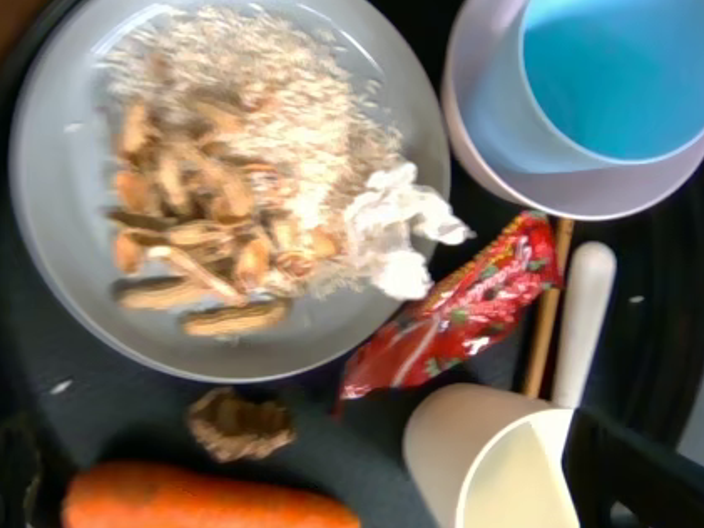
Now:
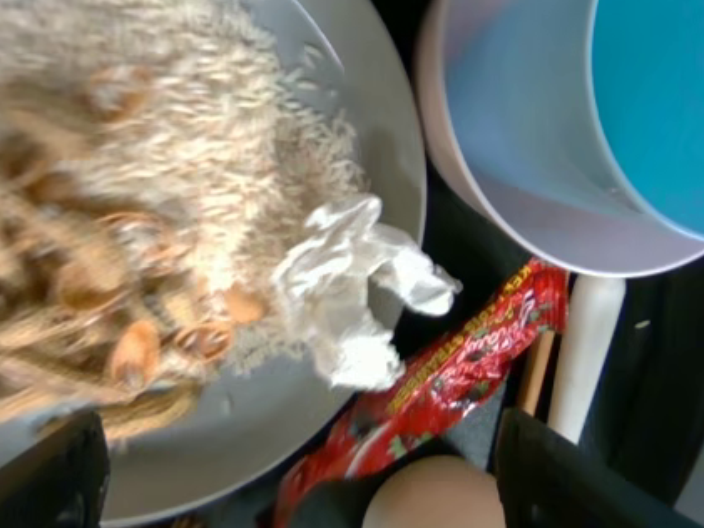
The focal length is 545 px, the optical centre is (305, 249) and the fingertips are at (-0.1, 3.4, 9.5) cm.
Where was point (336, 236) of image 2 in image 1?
[387, 193]
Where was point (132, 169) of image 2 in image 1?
[261, 141]
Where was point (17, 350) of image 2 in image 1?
[184, 246]
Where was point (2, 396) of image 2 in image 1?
[165, 288]
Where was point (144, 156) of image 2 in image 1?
[269, 134]
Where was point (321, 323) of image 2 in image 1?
[375, 249]
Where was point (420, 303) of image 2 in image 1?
[442, 235]
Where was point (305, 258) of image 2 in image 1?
[366, 207]
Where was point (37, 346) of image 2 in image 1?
[193, 251]
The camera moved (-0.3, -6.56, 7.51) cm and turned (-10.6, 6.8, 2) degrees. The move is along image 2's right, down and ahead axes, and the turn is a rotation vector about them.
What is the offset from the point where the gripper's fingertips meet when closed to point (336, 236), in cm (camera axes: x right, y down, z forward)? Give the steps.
In image 1: (387, 193)
Lens distortion: small
Corrected for the turn = (387, 193) rotated by (10.6, -6.8, -2) degrees = (320, 87)
Shift in y = 87 − 236 = -149 px
Pixels from centre = 87 − 249 = -162 px
Depth = (focal length × move down − pixels from centre × move ahead) / shift = (545 × (-6.56) − (-162) × 7.51) / (-149) = (-3575.2 − (-1216.62)) / (-149) = -2358.58 / (-149) = 15.8 cm
Right of the camera = (x − centre x) × depth / focal length = (336 − 305) × 15.8 / 545 = 0.9 cm
Down from the camera = (y − centre y) × depth / focal length = (236 − 249) × 15.8 / 545 = -0.4 cm
From the fingertips = (right, down, depth) − fingertips = (0.9, -0.4, 15.8) − (-0.1, 3.4, 9.5) = (1.0, -3.8, 6.3) cm
Between the fingers? no
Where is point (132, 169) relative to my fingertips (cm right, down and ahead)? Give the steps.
In image 1: (261, 141)
Lens distortion: small
Corrected for the turn = (261, 141) rotated by (10.6, -6.8, -2) degrees = (184, 31)
Shift in y = 31 − 169 = -138 px
Pixels from centre = 31 − 249 = -218 px
Depth = (focal length × move down − pixels from centre × move ahead) / shift = (545 × (-6.56) − (-218) × 7.51) / (-138) = (-3575.2 − (-1637.18)) / (-138) = -1938.02 / (-138) = 14.0 cm
Right of the camera = (x − centre x) × depth / focal length = (132 − 305) × 14.0 / 545 = -4.4 cm
Down from the camera = (y − centre y) × depth / focal length = (169 − 249) × 14.0 / 545 = -2.1 cm
From the fingertips = (right, down, depth) − fingertips = (-4.4, -2.1, 14.0) − (-0.1, 3.4, 9.5) = (-4.3, -5.5, 4.5) cm
Between the fingers? no
